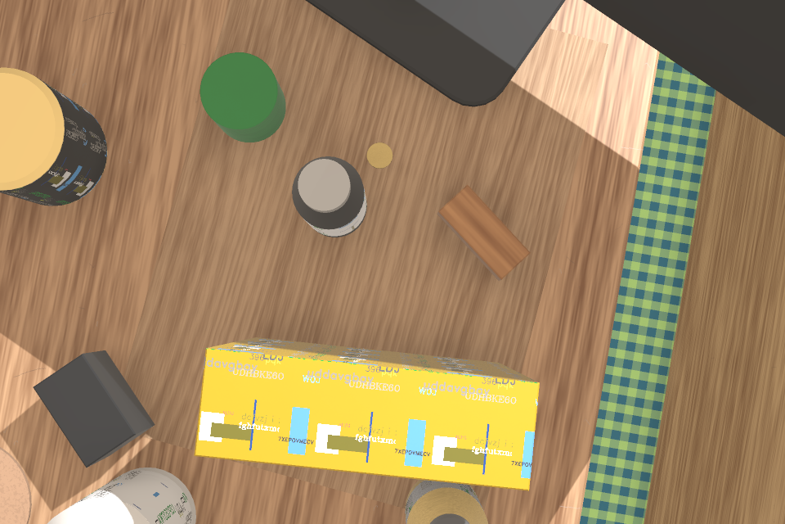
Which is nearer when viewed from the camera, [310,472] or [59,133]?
[59,133]

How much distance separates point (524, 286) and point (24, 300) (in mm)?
346

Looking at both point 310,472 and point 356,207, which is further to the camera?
point 310,472

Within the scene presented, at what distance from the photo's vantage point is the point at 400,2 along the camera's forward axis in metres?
0.765

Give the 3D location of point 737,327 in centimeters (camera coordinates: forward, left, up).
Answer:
(136.0, -42.3, -8.1)

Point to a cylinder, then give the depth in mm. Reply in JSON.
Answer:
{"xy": [243, 97], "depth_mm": 714}

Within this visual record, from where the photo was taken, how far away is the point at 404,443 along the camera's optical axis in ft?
1.818

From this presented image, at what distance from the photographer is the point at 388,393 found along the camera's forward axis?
1.821ft

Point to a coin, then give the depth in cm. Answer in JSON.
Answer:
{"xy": [379, 155], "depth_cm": 76.8}

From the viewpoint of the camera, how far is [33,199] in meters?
0.718

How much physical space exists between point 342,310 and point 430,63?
18.1 centimetres

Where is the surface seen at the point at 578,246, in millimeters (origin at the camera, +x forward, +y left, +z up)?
(768, -129, 11)

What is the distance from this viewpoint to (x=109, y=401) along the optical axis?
70.5 cm

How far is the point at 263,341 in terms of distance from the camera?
71.7 cm

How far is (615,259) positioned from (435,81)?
0.175m

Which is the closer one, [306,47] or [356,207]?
[356,207]

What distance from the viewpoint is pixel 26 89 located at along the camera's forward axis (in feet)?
2.170

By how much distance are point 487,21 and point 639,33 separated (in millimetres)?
125

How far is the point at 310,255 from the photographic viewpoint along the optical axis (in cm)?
76.7
